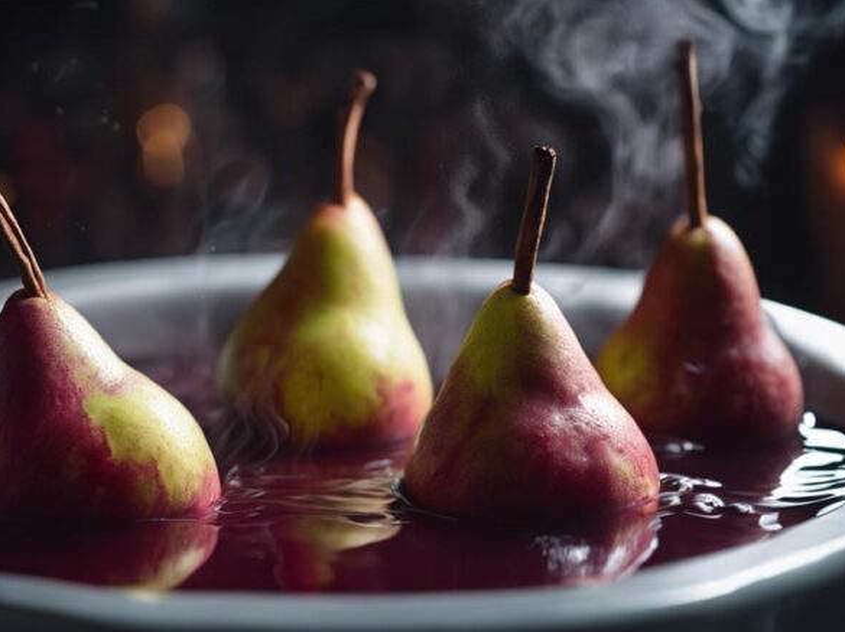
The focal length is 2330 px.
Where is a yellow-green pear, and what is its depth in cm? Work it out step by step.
Pixel: (331, 331)
Edge pixels: (317, 446), (360, 74)
Apparent span = sqrt((360 - 317)**2 + (446 - 74)**2) = 374 px
True span ~ 11.5 cm
Distance from the camera = focal length * true span / apparent span = 2330 * 11.5 / 374 = 71.6 cm
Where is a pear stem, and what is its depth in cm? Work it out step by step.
Pixel: (692, 136)
Edge pixels: (686, 41), (698, 227)
Apparent span = sqrt((698 - 686)**2 + (227 - 41)**2) = 186 px
True span ~ 5.8 cm
Distance from the camera = focal length * true span / apparent span = 2330 * 5.8 / 186 = 72.7 cm
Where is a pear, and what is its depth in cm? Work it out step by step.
Pixel: (704, 329)
Edge pixels: (683, 44), (715, 442)
Apparent span = sqrt((715 - 683)**2 + (442 - 44)**2) = 399 px
True span ~ 12.1 cm
Distance from the camera = focal length * true span / apparent span = 2330 * 12.1 / 399 = 70.7 cm
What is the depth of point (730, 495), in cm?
65.1
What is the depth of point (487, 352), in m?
0.645
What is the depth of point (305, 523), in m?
0.629
